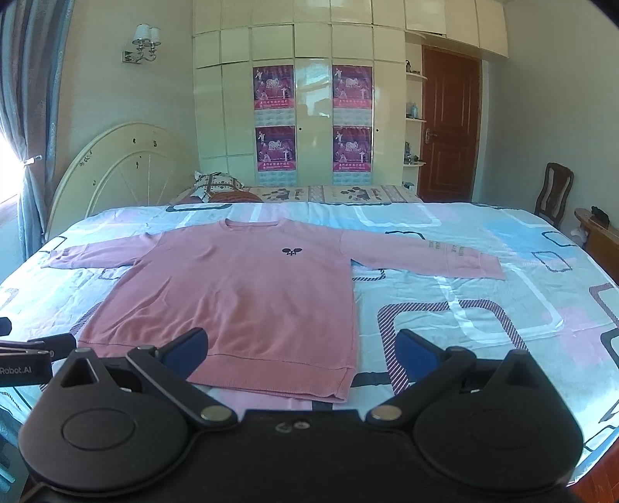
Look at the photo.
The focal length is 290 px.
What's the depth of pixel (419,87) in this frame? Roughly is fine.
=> 2.13 m
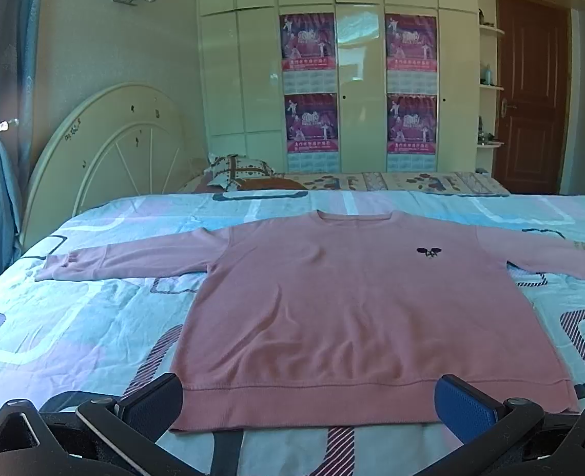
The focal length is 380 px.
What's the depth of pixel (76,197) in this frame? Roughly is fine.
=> 1.37 m
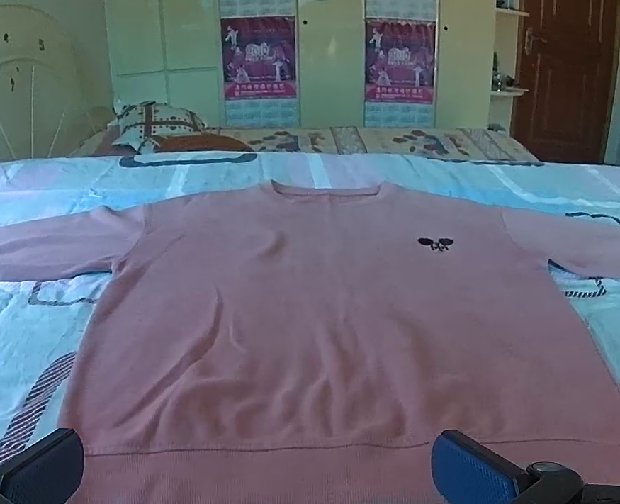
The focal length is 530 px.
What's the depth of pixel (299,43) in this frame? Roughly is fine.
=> 2.43 m
